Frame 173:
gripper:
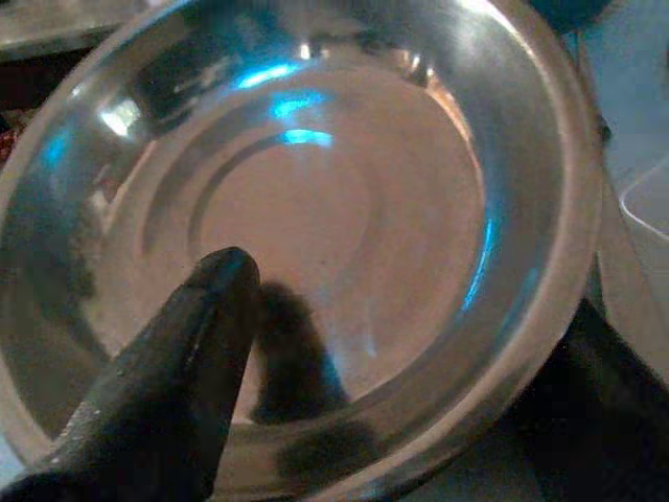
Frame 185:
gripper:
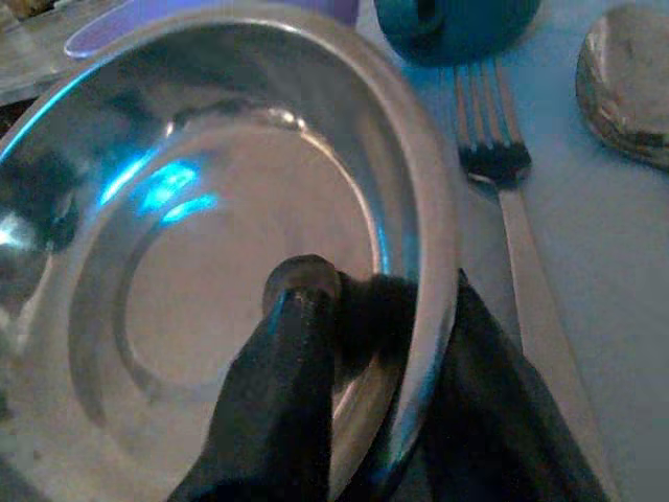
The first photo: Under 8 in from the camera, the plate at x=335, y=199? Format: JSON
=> {"value": true}
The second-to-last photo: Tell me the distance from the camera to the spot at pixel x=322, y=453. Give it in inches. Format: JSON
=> {"value_in": 3.0}
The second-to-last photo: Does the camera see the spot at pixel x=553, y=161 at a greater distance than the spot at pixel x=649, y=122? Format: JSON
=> {"value": false}
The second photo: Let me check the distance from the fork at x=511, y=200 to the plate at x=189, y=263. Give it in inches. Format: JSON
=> {"value_in": 3.9}
